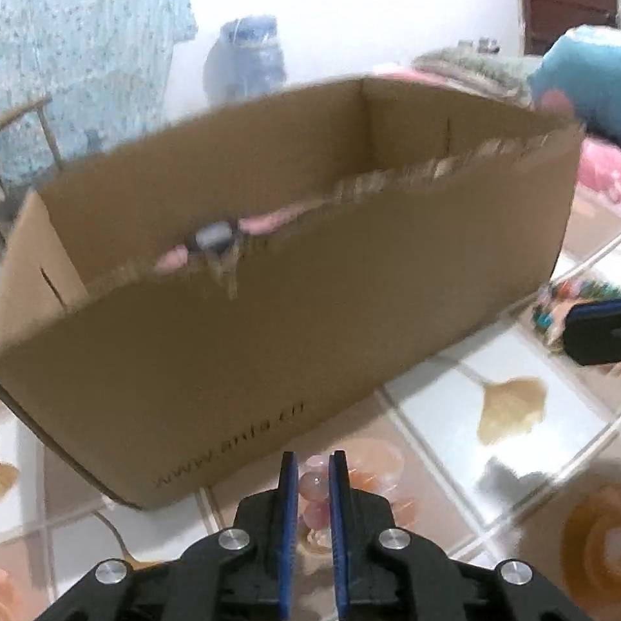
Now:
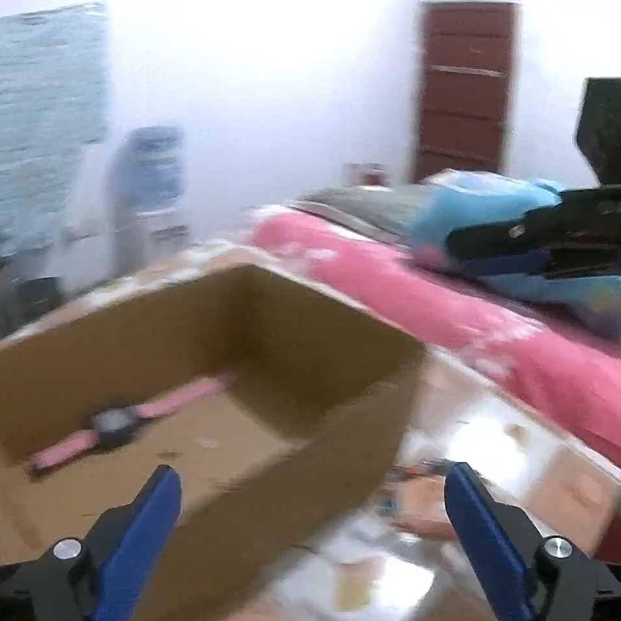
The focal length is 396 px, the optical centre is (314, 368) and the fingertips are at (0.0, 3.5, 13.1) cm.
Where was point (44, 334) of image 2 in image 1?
[126, 149]
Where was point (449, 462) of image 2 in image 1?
[604, 285]
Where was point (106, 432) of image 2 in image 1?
[206, 246]
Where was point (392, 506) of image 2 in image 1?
[549, 324]
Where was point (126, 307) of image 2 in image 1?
[227, 113]
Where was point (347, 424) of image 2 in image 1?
[495, 167]
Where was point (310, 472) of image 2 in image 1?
[453, 229]
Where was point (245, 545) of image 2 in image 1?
[370, 335]
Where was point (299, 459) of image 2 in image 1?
[438, 196]
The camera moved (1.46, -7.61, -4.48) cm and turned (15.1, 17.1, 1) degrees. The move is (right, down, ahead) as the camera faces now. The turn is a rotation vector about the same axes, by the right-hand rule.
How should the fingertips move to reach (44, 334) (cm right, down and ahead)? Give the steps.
In image 1: (126, 149)
Lens distortion: too large to triangulate
Estimated depth ≈ 26.9 cm
Right of the camera ≈ -22.1 cm
Down from the camera ≈ -2.8 cm
Offset = (right, down, depth) - fingertips = (-22.1, -2.8, 26.9) - (0.0, 3.5, 13.1) = (-22.1, -6.3, 13.8) cm
If I closed now, would that point be between the fingertips? no
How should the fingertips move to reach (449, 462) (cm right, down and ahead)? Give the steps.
In image 1: (604, 285)
Lens distortion: too large to triangulate
Estimated depth ≈ 32.8 cm
Right of the camera ≈ 11.9 cm
Down from the camera ≈ 8.3 cm
Offset = (right, down, depth) - fingertips = (11.9, 8.3, 32.8) - (0.0, 3.5, 13.1) = (11.9, 4.8, 19.7) cm
If I closed now, would that point be between the fingertips? no
